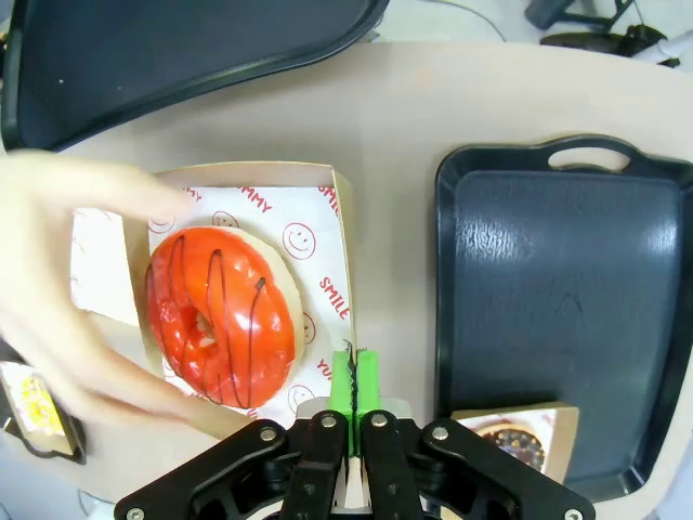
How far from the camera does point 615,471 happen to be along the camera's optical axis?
1.176ft

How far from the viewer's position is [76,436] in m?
0.43

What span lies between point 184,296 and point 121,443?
44.4 centimetres

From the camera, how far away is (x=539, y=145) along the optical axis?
0.28m

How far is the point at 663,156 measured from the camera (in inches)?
10.61

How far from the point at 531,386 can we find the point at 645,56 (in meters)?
0.97

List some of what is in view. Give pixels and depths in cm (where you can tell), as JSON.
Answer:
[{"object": "red donut", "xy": [222, 314], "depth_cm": 15.0}, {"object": "held box", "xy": [250, 172]}]

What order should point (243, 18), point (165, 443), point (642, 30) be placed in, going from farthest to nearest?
point (642, 30) → point (165, 443) → point (243, 18)

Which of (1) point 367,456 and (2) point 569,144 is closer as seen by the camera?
(1) point 367,456

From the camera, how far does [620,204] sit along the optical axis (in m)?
0.30

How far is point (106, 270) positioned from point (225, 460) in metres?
0.39

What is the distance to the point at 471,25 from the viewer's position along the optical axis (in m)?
1.01

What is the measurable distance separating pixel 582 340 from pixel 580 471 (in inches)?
6.97

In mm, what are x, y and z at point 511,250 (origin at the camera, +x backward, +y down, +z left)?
(-325, -16, -140)

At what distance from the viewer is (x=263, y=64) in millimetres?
187

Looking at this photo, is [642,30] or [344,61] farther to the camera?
[642,30]

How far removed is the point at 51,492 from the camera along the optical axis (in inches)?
28.47

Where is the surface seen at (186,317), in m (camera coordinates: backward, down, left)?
(-0.163, 0.022, 0.073)
